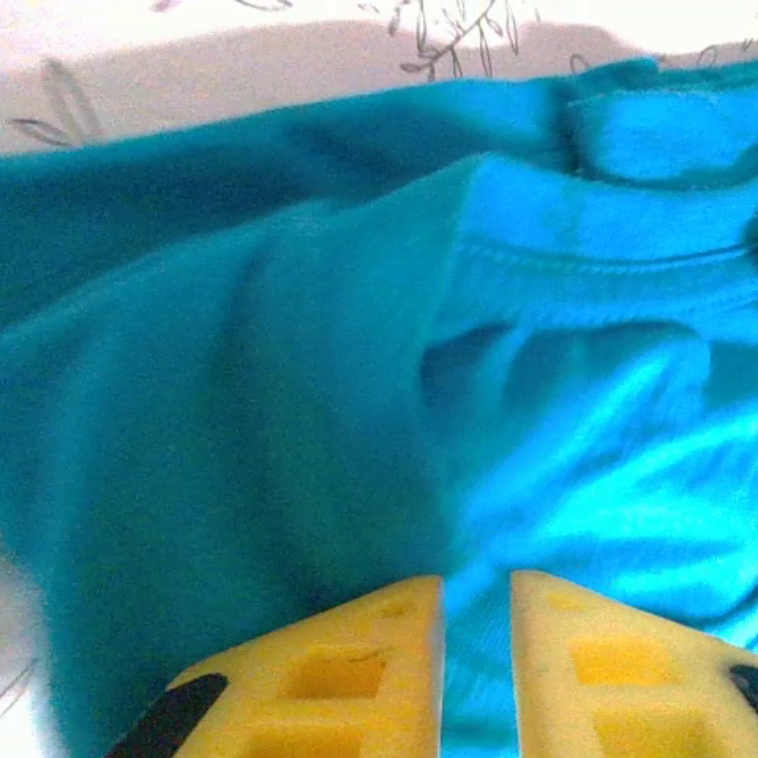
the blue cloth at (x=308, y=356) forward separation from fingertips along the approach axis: 0.9 centimeters
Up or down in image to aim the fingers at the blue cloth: Up
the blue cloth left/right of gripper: Left
